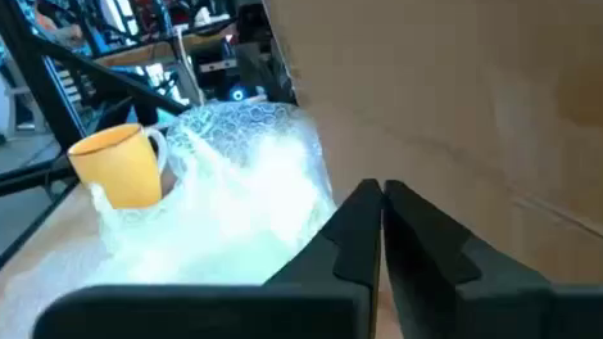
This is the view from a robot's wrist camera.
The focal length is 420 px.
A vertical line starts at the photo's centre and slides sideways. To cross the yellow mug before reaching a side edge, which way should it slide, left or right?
left
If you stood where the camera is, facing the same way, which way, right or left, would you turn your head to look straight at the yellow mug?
left
